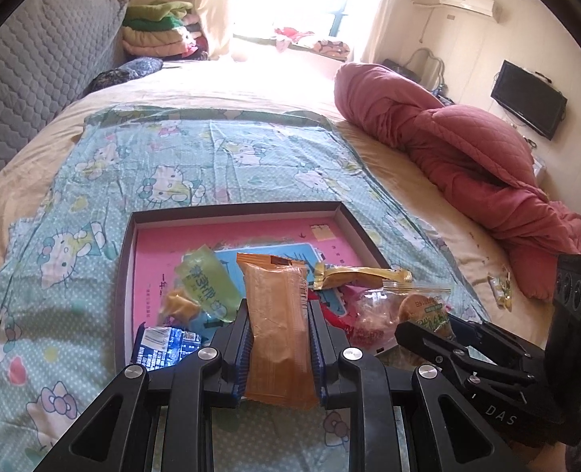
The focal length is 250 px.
From where the camera sits, does the Hello Kitty sheet near (87, 209) lie nearer than the red quilt near (468, 161)? Answer: yes
Depth to the green packet near (203, 285), please. A rough figure will do. Write numbers in words. Answer: two hundred eighteen millimetres
Depth check: which is nearer the camera, the blue packet near (165, 345) or the yellow wrapper near (356, 275)? Answer: the blue packet
Give me the depth of the orange snack pack near (277, 329). A rough figure will do. Write numbers in words. Answer: ninety-seven millimetres
Checking: how far is the spot at pixel (209, 265) from my camera right now? A rough figure will do. Write numbers in words. Answer: two hundred twenty-five millimetres
